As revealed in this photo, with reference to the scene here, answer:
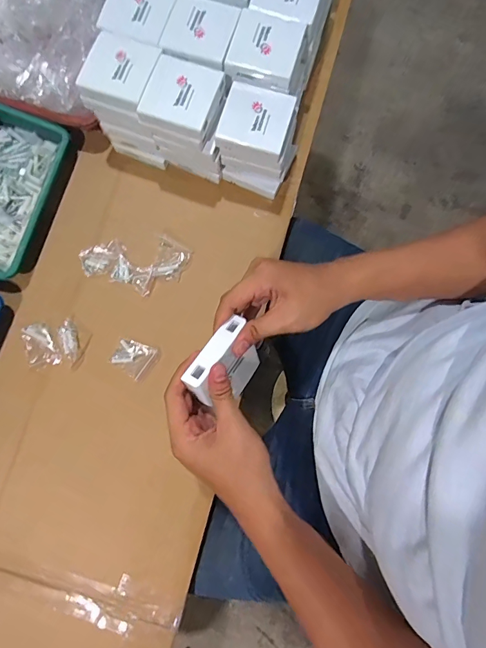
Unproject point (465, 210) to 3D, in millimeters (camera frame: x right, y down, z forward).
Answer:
(827, -428, 1427)

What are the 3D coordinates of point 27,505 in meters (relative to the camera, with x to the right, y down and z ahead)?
(-0.286, 0.239, 0.501)

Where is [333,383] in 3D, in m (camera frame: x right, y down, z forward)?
(0.104, 0.067, 0.447)

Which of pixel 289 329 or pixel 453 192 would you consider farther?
pixel 453 192

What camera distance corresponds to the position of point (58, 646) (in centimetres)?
47.3

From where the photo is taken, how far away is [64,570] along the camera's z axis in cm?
49.0

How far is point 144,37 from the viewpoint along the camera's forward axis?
451 millimetres

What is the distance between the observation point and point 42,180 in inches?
21.02

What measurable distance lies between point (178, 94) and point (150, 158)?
0.430 feet

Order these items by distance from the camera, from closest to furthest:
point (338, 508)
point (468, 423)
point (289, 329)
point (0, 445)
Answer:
point (468, 423)
point (289, 329)
point (338, 508)
point (0, 445)

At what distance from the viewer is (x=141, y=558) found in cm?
50.2

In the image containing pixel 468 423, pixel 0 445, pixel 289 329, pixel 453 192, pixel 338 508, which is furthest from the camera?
pixel 453 192

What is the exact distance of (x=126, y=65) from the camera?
1.463 feet

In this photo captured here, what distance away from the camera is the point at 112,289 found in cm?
52.4

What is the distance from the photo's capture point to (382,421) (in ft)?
1.201

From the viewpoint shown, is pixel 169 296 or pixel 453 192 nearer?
pixel 169 296

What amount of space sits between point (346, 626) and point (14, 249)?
22.58 inches

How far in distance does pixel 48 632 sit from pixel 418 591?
44.2 centimetres

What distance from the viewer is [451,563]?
280mm

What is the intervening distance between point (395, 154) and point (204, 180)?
43.79 inches

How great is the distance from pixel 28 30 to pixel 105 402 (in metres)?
0.568

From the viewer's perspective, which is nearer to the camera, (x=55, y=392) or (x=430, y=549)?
(x=430, y=549)

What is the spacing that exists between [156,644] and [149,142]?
64.1 centimetres
